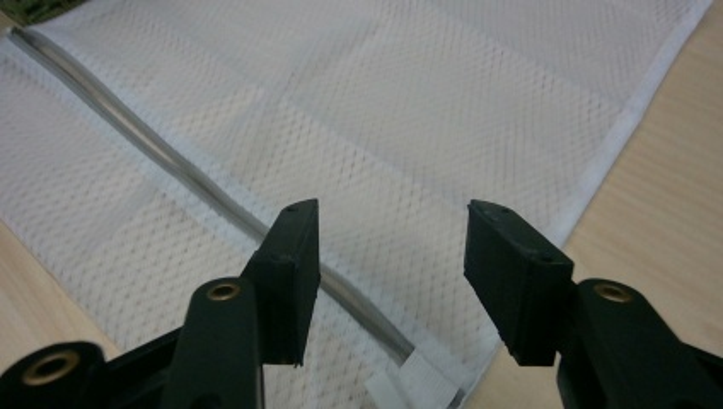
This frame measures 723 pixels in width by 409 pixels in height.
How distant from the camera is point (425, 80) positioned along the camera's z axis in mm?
267

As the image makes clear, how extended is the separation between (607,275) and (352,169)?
0.15m

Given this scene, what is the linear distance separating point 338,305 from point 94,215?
0.15m

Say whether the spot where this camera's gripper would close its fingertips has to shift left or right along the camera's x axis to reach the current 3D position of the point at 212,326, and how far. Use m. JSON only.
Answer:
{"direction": "left", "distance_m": 0.033}

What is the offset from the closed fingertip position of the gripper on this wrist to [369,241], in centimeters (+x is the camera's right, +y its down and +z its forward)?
(-0.4, 1.4, 8.9)

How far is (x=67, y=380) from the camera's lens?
2.06 inches

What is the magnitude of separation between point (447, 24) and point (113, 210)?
0.27m

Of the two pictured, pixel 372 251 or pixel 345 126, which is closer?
pixel 372 251

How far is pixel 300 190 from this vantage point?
8.58 inches

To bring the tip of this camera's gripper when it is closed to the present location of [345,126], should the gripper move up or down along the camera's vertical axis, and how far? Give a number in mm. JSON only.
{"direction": "up", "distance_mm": 56}

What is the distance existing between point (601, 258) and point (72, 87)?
353 mm

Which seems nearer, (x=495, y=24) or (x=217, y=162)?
(x=217, y=162)

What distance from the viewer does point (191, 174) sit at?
216 millimetres

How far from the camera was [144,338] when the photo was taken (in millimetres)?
175

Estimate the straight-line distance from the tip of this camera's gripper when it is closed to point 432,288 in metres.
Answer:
0.09

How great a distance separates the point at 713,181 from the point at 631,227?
73 mm

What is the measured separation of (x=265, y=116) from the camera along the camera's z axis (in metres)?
0.24

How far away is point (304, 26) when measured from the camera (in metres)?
0.29

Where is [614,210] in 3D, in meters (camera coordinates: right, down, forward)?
(0.150, 0.004, 0.218)

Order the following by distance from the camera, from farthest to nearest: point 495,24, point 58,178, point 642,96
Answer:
point 495,24 > point 642,96 > point 58,178

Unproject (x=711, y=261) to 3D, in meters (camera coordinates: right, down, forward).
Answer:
(0.194, 0.032, 0.203)

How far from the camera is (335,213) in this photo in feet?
0.69

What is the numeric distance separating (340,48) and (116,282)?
0.701 ft

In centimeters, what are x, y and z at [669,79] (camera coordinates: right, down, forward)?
(23.2, -9.4, 27.6)

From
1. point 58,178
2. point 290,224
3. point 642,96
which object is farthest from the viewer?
point 642,96

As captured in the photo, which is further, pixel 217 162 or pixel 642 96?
pixel 642 96

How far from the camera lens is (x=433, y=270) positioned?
19.5 centimetres
